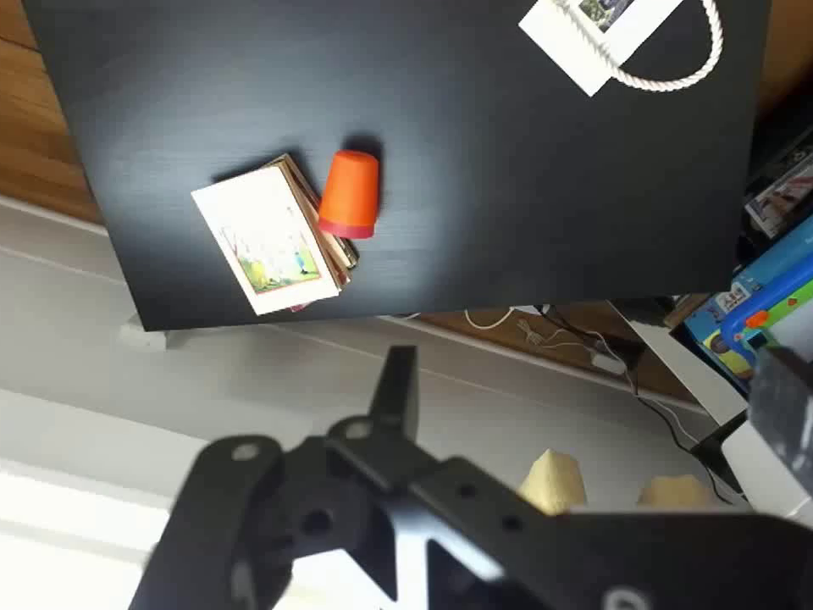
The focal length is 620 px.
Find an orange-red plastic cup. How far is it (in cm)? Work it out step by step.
Pixel: (346, 213)
Endpoints: (343, 236), (359, 151)
Size in the image = √((359 - 343)² + (236 - 151)²) = 86 px
Physical size ≈ 11.0 cm
Depth = focal length · physical size / size in the image = 620 · 11.0 / 86 = 79.3 cm
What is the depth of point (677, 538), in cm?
9.1
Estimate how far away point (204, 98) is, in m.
0.800
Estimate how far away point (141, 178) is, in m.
0.851
